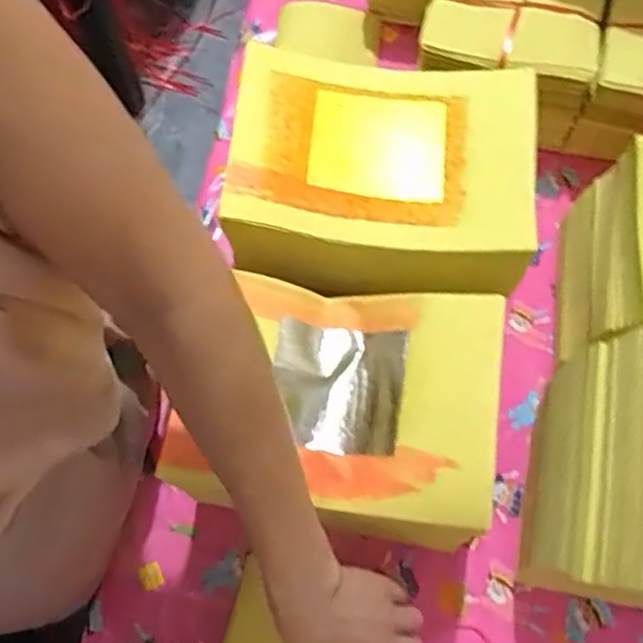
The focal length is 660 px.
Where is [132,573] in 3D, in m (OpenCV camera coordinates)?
(-0.163, 0.218, 0.568)

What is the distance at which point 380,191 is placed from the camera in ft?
1.638

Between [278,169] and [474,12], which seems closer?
[278,169]

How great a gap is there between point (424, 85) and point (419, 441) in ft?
0.943

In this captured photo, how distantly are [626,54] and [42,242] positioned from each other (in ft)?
1.861

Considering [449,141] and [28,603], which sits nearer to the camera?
[28,603]

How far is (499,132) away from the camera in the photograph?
503 mm

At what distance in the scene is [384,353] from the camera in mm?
481

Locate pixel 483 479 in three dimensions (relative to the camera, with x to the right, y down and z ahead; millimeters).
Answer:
(104, 101, 421)

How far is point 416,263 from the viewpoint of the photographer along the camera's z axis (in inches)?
19.02

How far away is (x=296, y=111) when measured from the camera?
1.693ft

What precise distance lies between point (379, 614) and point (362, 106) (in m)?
0.383

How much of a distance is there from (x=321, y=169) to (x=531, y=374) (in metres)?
0.297

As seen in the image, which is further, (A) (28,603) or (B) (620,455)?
(A) (28,603)

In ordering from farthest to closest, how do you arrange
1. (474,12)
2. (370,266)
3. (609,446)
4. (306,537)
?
(474,12) → (370,266) → (609,446) → (306,537)

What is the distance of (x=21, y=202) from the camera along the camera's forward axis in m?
0.234

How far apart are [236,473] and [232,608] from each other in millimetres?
263

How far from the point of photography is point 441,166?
503 mm

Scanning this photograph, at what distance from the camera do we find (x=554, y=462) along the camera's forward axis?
50.2cm

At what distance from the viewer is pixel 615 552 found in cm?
39.7

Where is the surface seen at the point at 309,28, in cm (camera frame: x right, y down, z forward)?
(-1.3, -33.2, 74.5)

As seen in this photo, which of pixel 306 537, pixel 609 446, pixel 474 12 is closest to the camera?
pixel 306 537

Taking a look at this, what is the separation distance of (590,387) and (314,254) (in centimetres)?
22.1
